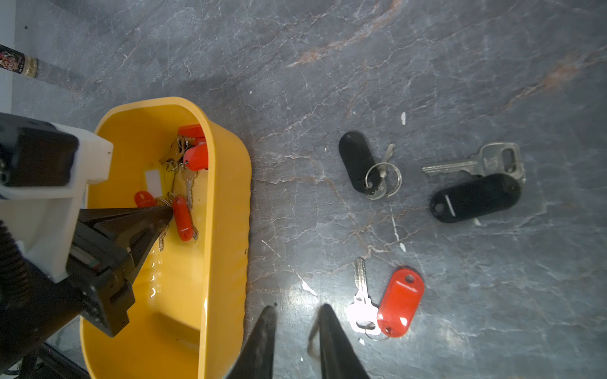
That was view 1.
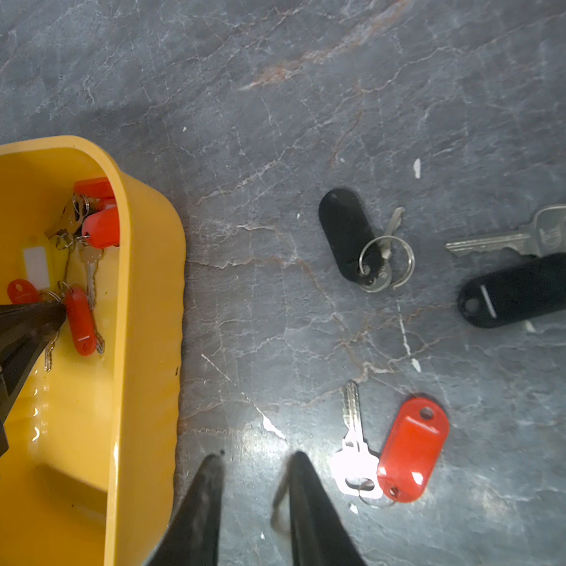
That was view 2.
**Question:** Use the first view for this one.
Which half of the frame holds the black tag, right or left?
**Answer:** Right.

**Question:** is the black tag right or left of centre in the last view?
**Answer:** Right.

